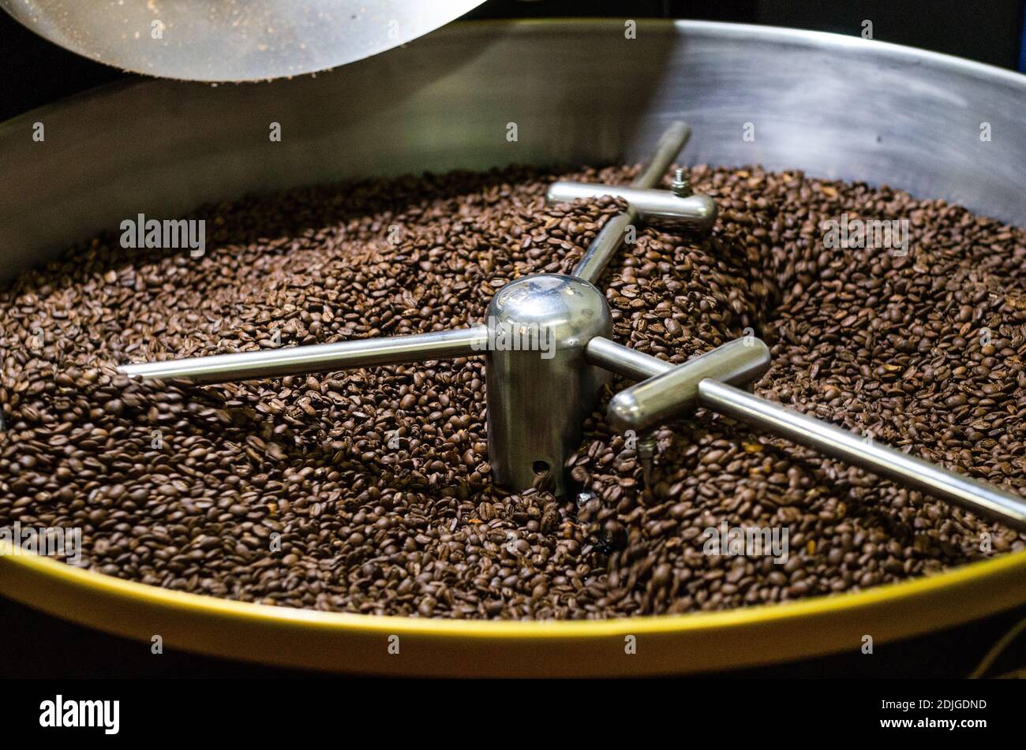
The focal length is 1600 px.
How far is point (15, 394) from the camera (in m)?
0.93
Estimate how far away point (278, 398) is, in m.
0.97
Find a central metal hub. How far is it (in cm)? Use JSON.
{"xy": [541, 374], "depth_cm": 89.4}
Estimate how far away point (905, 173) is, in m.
1.19
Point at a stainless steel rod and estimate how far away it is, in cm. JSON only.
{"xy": [320, 356], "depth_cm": 89.7}
